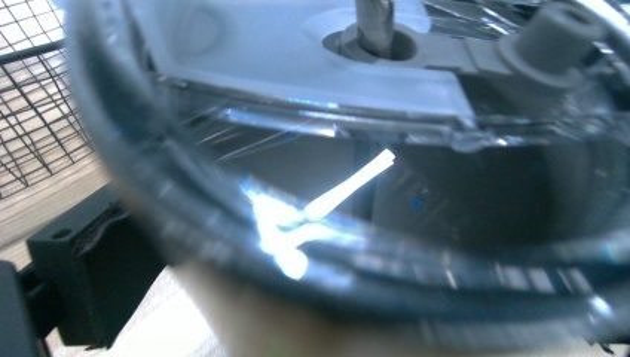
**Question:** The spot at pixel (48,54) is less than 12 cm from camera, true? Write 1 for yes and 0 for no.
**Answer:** 0

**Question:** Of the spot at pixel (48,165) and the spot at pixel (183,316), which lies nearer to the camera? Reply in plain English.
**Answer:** It's the spot at pixel (183,316).

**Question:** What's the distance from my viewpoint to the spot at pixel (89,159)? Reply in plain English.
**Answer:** It's about 21.5 cm away.

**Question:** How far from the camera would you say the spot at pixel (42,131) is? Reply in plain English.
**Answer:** I'd estimate 22.4 cm.

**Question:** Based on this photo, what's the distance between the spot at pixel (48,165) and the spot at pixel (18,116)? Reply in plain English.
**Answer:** Somewhere around 5.5 cm.

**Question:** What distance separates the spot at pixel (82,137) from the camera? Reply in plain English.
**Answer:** Roughly 22.1 cm from the viewpoint.

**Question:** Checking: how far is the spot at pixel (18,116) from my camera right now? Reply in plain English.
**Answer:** Roughly 22.8 cm.

